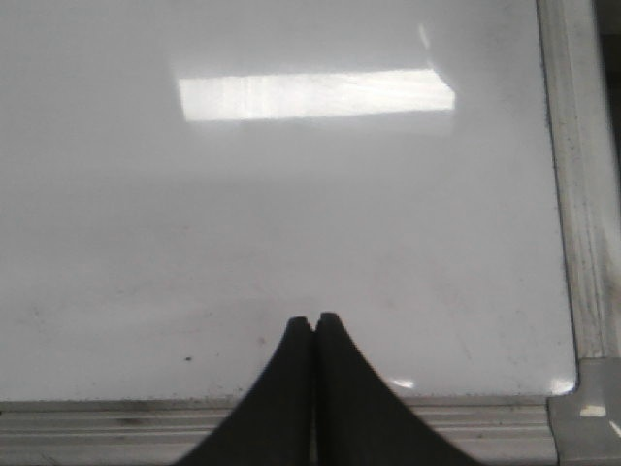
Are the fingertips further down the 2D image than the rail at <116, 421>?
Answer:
No.
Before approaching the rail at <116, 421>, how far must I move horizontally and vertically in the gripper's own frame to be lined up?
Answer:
Left by 7 cm, down by 5 cm.
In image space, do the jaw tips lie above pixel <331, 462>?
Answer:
Yes.
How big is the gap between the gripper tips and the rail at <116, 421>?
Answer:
~9 cm.
